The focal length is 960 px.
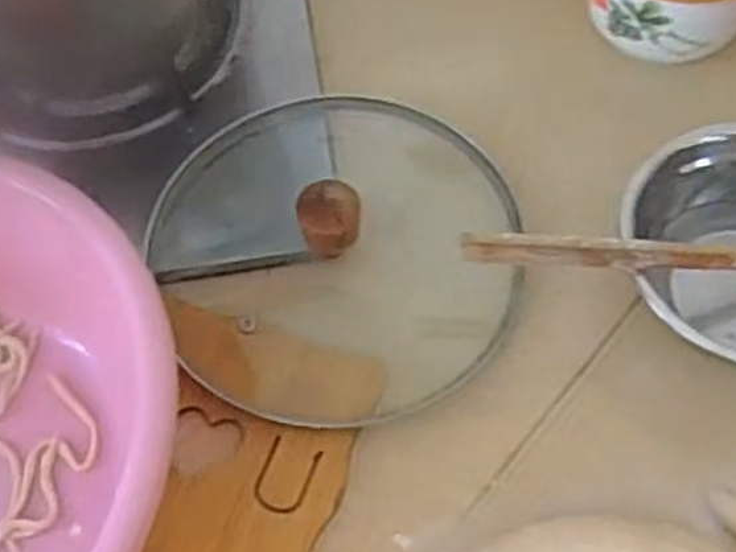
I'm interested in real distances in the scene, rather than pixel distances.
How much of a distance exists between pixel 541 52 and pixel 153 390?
392 millimetres

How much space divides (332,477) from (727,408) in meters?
0.215

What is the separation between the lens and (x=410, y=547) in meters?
0.494

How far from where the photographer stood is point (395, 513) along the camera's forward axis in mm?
503

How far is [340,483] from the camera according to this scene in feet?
1.678

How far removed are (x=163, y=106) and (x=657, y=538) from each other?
16.26 inches

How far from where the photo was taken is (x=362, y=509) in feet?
1.655

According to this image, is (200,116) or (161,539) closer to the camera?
(161,539)

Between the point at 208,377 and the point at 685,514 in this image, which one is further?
the point at 208,377

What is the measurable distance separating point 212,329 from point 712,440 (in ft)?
0.933

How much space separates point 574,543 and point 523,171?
0.843ft

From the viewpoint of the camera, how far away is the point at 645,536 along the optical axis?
0.447m

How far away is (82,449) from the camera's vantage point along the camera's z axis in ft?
1.704

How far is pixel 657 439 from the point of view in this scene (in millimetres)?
515

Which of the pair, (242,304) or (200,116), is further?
(200,116)

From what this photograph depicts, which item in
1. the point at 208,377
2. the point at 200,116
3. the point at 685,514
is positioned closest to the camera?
the point at 685,514

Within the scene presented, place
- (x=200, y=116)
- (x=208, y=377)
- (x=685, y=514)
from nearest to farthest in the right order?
(x=685, y=514) → (x=208, y=377) → (x=200, y=116)

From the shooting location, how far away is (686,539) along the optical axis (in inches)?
17.59

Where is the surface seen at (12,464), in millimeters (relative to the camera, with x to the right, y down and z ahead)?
(-193, 102, 515)

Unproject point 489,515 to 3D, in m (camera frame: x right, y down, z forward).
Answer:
(0.063, 0.125, 0.502)

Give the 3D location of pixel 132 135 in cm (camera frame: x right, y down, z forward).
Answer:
(-15.8, -9.4, 63.6)

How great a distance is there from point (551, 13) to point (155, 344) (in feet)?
1.335

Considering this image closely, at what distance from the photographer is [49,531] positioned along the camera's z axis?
1.631 ft
